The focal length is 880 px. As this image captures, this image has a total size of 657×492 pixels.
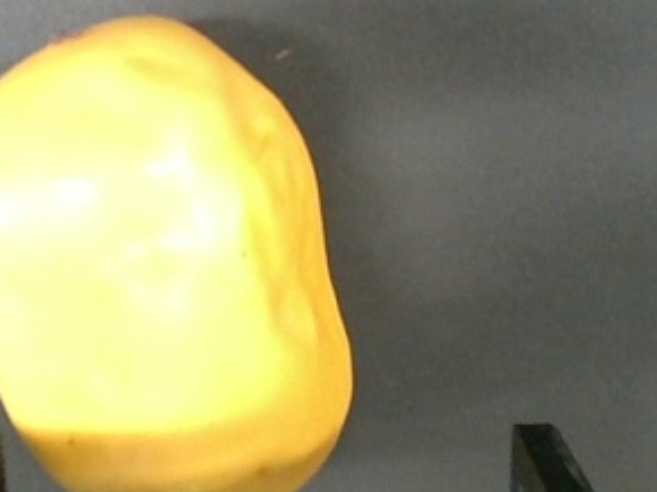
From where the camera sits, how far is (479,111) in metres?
0.18

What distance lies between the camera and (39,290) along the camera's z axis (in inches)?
5.20

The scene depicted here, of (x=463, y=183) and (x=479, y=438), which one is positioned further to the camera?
(x=479, y=438)

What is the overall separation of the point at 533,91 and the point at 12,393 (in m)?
0.11

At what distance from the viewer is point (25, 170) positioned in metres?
0.13

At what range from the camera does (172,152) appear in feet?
0.42

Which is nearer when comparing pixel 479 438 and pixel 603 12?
pixel 603 12

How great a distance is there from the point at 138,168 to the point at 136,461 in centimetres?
4.8

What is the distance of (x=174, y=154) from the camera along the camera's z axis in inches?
5.03

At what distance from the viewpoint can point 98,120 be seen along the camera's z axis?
128mm

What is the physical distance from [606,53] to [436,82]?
0.114 ft

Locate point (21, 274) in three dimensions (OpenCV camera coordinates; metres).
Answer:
(-0.046, 0.004, 0.131)

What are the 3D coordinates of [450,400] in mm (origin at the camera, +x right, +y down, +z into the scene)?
(27, 34, 198)

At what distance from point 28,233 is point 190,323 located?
0.03 metres

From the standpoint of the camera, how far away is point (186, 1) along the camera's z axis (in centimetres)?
16.5

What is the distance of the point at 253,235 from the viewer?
0.438 feet

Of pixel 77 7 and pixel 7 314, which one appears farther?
pixel 77 7

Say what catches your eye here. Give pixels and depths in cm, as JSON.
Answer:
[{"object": "potato", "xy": [152, 269], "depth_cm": 13.2}]
